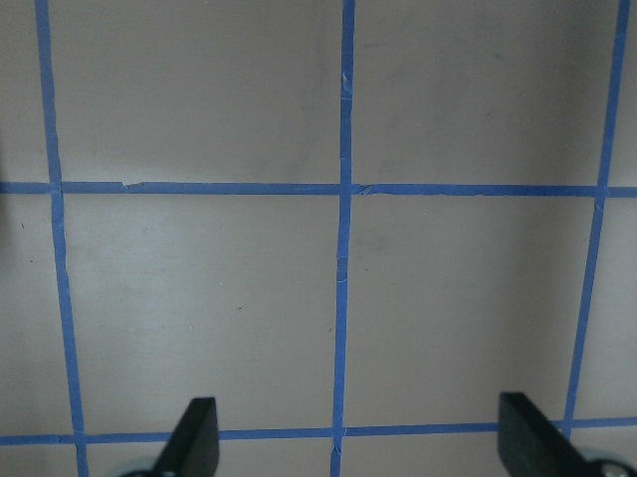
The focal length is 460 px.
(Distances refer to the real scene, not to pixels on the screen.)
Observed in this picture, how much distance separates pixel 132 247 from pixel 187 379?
138mm

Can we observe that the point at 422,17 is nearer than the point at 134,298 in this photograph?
Yes

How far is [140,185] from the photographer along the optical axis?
405mm

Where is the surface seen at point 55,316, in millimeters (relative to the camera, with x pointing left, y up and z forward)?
(244, -71, 425)

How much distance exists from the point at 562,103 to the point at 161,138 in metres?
0.359

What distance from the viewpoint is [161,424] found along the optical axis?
458 mm

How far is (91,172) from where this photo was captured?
1.311ft

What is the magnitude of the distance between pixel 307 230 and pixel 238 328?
116 millimetres

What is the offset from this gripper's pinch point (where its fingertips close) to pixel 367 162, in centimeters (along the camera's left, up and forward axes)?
(-3.1, 12.8, 25.7)

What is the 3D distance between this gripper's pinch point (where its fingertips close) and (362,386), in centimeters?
32.0

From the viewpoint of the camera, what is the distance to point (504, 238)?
1.453 feet

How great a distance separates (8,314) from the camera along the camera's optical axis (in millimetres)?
422

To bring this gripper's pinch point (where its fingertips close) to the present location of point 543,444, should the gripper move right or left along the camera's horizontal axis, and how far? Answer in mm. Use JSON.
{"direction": "right", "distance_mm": 44}

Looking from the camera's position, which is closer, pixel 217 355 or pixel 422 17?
pixel 422 17

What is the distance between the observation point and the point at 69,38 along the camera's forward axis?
0.375 m

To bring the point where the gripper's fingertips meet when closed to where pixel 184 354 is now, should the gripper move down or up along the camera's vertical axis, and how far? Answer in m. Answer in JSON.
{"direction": "down", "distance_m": 0.052}

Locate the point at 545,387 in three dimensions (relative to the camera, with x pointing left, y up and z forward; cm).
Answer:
(-23.6, -15.4, 48.2)

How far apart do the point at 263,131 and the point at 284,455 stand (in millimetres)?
326

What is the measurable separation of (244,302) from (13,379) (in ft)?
0.758

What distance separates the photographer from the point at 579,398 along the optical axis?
48.9 cm

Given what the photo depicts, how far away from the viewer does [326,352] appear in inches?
17.92

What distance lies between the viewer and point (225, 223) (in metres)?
0.419

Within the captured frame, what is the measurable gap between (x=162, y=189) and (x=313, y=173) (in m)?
0.134

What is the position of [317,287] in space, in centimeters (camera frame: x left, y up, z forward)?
(0.3, -4.5, 44.0)
